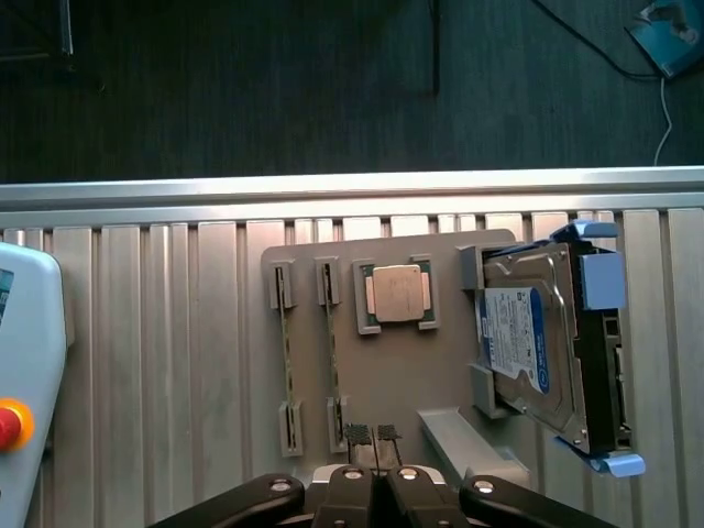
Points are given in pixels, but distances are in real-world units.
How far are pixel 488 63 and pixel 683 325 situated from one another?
111.4 cm

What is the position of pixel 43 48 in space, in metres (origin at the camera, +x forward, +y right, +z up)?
(1.067, -0.766, 0.549)

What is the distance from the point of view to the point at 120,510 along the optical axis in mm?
343

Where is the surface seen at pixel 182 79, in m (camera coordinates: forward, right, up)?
(1.214, -0.477, 0.535)

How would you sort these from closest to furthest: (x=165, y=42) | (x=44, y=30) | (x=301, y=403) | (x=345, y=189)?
(x=301, y=403) → (x=345, y=189) → (x=44, y=30) → (x=165, y=42)

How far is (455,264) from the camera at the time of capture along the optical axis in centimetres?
35.4

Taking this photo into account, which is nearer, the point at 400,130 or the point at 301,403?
the point at 301,403

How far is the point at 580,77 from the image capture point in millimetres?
1273

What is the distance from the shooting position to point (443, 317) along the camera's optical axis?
0.351 meters

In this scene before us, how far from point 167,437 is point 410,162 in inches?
40.50

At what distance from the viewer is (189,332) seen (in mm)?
354

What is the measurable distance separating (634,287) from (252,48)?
119.9cm

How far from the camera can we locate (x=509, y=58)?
1266mm

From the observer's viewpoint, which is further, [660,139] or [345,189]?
[660,139]

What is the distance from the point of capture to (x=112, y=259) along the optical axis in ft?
1.165

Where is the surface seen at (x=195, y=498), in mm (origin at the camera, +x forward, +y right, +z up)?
(344, -125, -184)

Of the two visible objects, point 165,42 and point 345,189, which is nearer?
point 345,189

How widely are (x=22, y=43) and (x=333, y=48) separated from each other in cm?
80.2

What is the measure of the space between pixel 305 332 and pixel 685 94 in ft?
4.972

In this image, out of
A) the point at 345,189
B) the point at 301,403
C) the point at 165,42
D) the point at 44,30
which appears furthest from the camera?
the point at 165,42

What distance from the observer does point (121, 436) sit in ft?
1.139

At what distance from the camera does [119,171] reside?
1.188 metres

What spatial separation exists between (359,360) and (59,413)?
0.246 m
